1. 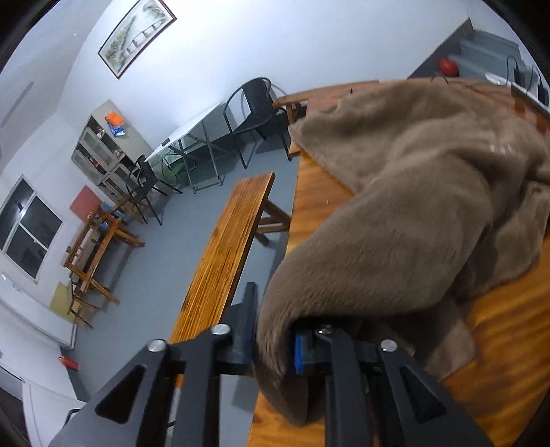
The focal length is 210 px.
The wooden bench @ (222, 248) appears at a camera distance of 0.84 metres.
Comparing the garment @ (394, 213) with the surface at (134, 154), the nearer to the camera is the garment @ (394, 213).
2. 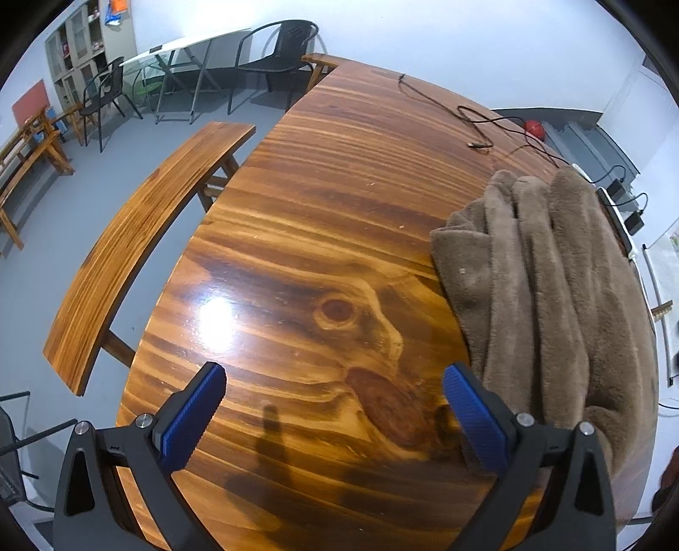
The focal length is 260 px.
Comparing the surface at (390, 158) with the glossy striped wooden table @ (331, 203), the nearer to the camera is the glossy striped wooden table @ (331, 203).
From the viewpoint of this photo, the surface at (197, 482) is 0.12 metres away.
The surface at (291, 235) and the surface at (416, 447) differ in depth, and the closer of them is the surface at (416, 447).
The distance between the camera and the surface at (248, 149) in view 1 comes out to 2.35 metres.
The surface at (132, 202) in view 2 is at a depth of 0.58 metres.
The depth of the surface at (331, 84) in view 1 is 1.59 metres.
